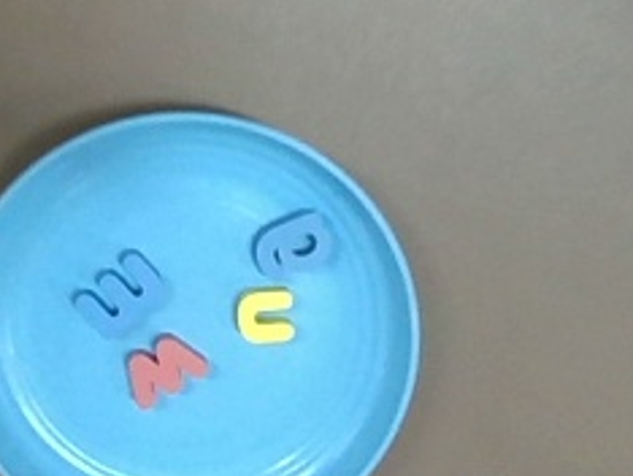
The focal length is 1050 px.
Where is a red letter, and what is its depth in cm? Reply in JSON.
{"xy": [155, 371], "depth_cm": 45.3}
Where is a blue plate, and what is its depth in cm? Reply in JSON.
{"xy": [188, 304], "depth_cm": 45.2}
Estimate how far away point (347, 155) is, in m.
0.446
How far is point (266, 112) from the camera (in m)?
0.443
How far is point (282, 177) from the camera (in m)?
0.441
